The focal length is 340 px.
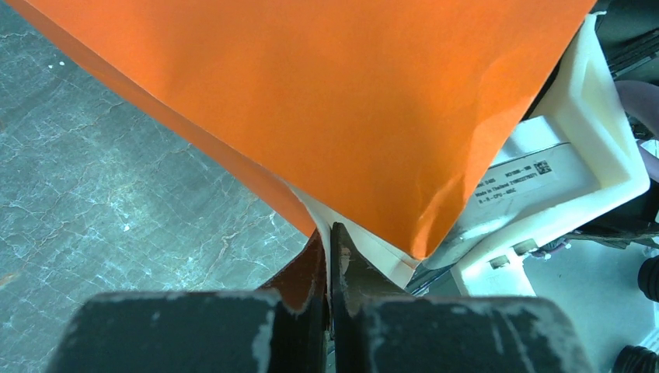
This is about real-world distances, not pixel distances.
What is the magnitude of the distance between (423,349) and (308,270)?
6.4 cm

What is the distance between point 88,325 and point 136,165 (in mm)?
281

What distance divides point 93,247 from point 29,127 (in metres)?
0.101

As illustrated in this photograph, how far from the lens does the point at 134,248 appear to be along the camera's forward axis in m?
0.283

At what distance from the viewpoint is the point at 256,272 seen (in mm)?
332

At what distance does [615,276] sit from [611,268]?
2.1cm

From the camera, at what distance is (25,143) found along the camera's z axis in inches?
9.56

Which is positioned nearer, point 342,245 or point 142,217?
point 342,245

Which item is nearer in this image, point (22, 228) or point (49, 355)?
point (22, 228)

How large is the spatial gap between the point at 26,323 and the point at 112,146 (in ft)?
0.506

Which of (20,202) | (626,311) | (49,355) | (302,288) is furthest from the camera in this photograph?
(626,311)

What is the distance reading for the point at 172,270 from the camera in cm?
29.9

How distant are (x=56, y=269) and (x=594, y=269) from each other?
28.87 inches

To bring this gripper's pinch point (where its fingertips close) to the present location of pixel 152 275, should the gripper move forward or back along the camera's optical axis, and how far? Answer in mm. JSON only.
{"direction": "forward", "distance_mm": 144}

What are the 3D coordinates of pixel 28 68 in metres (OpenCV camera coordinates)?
(-0.218, -0.084, 0.237)

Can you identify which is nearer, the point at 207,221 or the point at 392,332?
the point at 392,332

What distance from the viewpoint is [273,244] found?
333mm

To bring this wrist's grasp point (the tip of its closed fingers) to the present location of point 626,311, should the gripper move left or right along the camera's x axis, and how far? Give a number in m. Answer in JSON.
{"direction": "right", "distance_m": 0.556}

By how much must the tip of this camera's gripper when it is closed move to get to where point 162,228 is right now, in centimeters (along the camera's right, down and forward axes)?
(-14.7, 1.6, 14.1)

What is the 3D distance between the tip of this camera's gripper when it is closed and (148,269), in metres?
0.221

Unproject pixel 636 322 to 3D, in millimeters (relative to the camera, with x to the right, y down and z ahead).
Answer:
(589, 265, 652)

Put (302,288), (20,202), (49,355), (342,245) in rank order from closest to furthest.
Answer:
(302,288) → (342,245) → (20,202) → (49,355)

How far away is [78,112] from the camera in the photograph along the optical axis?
0.827ft

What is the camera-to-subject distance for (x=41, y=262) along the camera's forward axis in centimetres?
25.9

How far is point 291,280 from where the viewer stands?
0.279 feet

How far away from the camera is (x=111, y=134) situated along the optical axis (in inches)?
10.35

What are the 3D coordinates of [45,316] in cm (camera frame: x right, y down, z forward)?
(-23.2, 10.3, 26.6)
